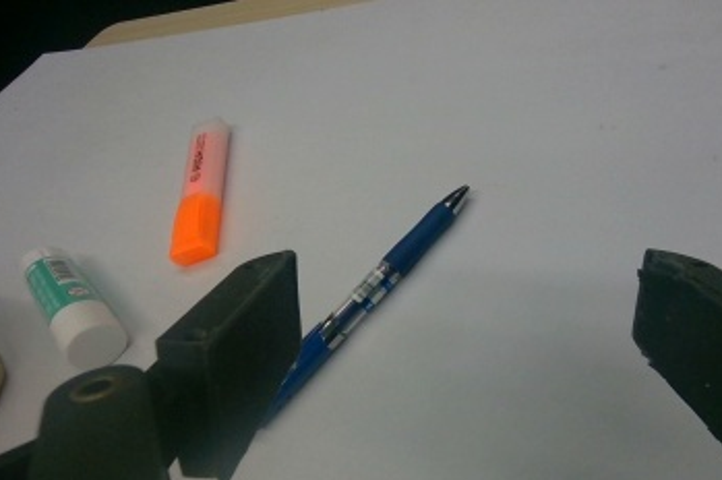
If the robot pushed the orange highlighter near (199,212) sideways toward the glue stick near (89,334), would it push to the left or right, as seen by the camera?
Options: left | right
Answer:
left
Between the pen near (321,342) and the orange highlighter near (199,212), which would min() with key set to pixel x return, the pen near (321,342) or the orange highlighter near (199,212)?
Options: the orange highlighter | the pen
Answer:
the orange highlighter
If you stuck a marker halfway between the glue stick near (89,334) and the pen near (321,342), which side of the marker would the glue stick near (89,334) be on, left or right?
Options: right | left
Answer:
left
